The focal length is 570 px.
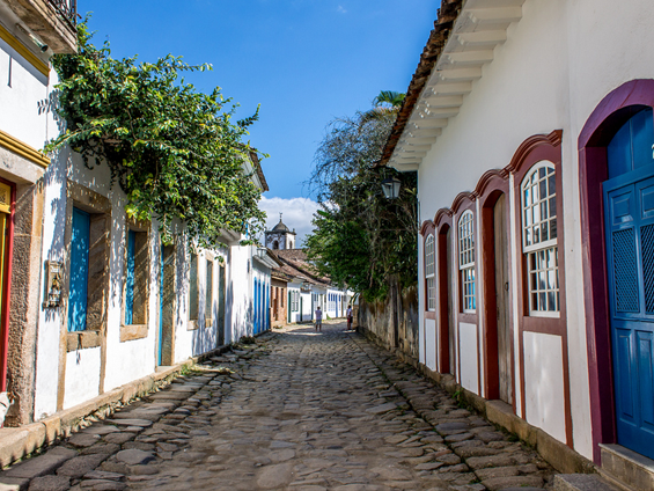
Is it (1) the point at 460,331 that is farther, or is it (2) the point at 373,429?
(1) the point at 460,331

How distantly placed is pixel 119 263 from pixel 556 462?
5537mm

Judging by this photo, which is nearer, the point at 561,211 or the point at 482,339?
the point at 561,211

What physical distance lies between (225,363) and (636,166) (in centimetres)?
993

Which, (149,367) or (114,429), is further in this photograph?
(149,367)

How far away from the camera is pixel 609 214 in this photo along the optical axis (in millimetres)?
3855

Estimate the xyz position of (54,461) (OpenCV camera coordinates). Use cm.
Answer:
(-217, 172, 454)

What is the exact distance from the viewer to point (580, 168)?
4075 millimetres

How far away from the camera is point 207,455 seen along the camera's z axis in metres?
5.06

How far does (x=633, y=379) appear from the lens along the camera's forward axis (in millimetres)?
3604

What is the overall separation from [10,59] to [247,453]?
13.0 feet

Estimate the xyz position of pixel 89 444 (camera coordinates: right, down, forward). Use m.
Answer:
(-2.16, 1.81, 5.18)

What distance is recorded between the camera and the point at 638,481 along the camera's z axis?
3.28 m

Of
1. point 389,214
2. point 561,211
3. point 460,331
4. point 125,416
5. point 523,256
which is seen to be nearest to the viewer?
point 561,211

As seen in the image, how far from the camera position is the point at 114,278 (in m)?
7.18

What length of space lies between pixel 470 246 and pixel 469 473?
350 centimetres

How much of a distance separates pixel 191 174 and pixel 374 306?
13196 millimetres

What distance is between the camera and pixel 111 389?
6946 millimetres

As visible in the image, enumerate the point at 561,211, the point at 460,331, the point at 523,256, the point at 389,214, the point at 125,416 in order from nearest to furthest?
the point at 561,211, the point at 523,256, the point at 125,416, the point at 460,331, the point at 389,214

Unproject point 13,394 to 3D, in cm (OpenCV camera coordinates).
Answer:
(-271, 129, 491)

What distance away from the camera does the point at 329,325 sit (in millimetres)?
33567

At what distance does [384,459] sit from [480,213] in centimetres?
309

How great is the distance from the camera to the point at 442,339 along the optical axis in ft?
28.2
